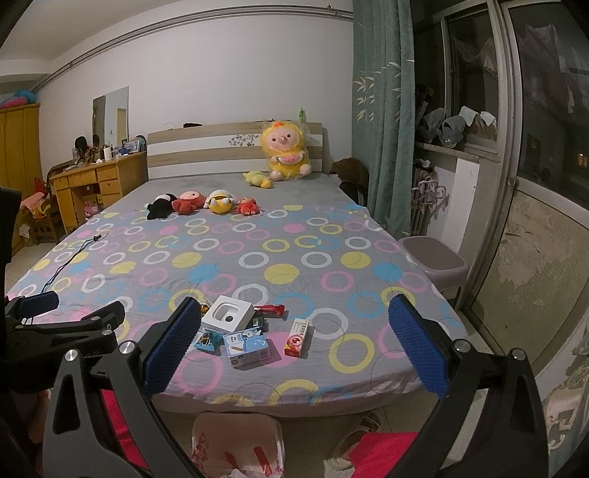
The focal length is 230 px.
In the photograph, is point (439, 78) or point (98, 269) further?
point (439, 78)

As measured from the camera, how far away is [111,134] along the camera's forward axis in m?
1.825

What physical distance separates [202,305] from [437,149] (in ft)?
4.223

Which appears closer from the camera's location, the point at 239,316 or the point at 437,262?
the point at 239,316

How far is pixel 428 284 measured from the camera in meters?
0.647

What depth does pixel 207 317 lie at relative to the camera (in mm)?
493

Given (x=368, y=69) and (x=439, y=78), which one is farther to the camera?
(x=368, y=69)

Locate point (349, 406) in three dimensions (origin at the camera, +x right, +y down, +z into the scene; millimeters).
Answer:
(115, 356, 394)

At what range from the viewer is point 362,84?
1652 millimetres

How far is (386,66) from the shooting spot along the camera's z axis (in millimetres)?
1072

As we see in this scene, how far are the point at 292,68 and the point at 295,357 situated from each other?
89.85 inches

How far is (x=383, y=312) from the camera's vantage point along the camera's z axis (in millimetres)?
563

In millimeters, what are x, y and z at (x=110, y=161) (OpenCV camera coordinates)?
(-1631, -672, 1512)

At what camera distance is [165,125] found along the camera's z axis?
6.259 ft

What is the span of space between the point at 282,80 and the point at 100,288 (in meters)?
2.151

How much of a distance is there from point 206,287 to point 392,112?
1315 millimetres

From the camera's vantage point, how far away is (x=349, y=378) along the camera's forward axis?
0.398 m
